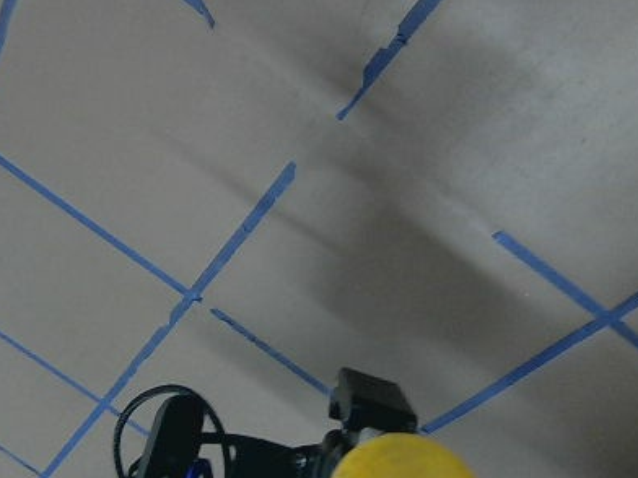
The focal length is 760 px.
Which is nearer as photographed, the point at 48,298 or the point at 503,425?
the point at 503,425

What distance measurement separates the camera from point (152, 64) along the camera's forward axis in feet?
1.769

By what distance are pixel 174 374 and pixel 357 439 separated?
471 millimetres

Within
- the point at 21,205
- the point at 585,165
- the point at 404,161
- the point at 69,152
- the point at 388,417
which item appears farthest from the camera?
the point at 21,205

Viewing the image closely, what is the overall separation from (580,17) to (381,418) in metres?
0.260

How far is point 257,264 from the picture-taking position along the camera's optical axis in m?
0.622

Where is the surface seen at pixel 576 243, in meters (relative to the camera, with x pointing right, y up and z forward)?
(0.171, -0.003, 0.523)

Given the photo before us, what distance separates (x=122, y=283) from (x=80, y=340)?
4.57 inches

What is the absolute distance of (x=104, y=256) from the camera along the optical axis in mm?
675

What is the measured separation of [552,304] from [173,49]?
32.4 centimetres

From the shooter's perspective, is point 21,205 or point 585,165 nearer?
point 585,165

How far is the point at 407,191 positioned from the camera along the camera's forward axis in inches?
21.16

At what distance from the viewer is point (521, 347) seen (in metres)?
0.591

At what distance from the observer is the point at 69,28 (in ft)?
1.779

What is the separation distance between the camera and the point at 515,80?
1.541ft

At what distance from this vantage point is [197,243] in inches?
24.78

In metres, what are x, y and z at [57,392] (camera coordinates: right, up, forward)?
(-0.298, -0.176, 0.837)

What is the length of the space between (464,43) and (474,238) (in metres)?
0.143

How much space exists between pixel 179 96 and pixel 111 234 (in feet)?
0.552

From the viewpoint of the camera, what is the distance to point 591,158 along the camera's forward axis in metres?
0.485

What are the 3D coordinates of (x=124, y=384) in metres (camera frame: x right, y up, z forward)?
(-0.207, -0.155, 0.787)

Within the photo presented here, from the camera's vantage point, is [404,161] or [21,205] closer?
[404,161]

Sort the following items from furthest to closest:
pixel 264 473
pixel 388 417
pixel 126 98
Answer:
pixel 126 98
pixel 264 473
pixel 388 417
